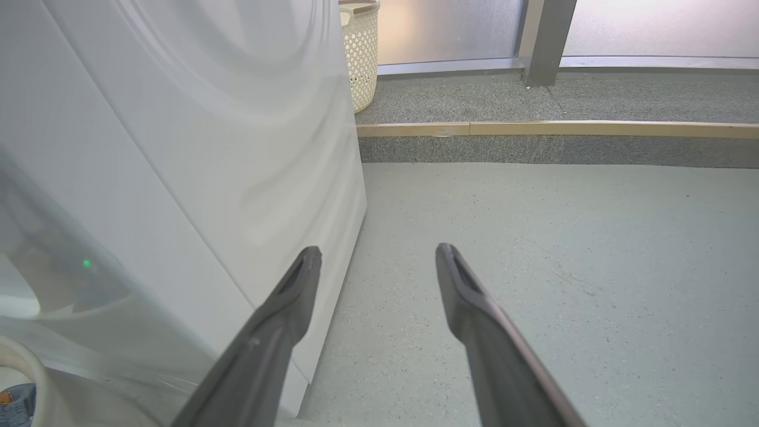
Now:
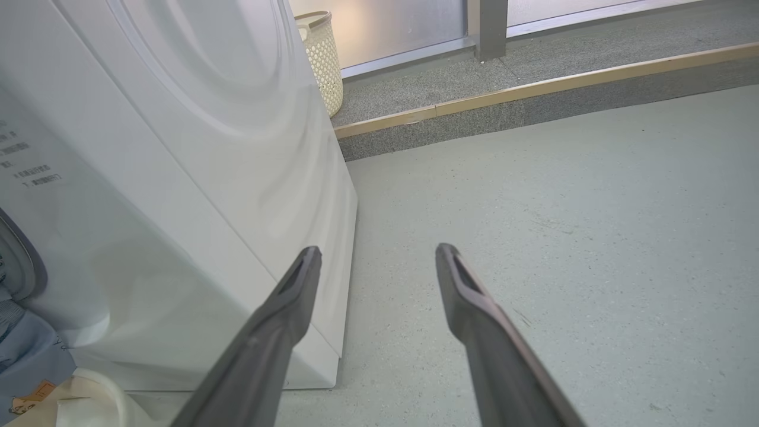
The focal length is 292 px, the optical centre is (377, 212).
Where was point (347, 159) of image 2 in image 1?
[365, 160]
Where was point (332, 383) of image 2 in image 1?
[294, 413]
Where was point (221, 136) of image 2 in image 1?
[213, 112]
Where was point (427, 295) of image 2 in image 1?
[420, 331]
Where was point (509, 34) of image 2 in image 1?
[562, 64]
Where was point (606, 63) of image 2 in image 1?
[662, 116]
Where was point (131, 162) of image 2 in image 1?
[63, 125]
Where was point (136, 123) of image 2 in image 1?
[84, 73]
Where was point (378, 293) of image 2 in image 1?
[366, 316]
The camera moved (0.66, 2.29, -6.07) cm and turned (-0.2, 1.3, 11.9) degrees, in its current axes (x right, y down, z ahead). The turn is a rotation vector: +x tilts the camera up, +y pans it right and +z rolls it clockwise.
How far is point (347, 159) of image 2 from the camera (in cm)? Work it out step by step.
Same point in image 1: (365, 160)
Lens distortion: small
With the camera's turn undone = (365, 160) rotated by (0.2, -1.3, -11.9) degrees = (348, 163)
Disparity in y = 163 - 159 = 4 px, too small to triangulate
Estimated depth ~ 96.2 cm
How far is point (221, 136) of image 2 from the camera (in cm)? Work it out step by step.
Same point in image 1: (213, 112)
Lens distortion: small
With the camera's turn undone = (213, 112) rotated by (0.2, -1.3, -11.9) degrees = (186, 147)
Disparity in x = 186 - 221 = -35 px
Pixels from centre = 186 - 377 = -191 px
Depth = (focal length * move right - pixels from centre * move ahead) / disparity = (292 * 0.66 - (-191) * (-6.07)) / (-35) = (192.72 - 1159.37) / (-35) = -966.65 / (-35) = 27.6 cm
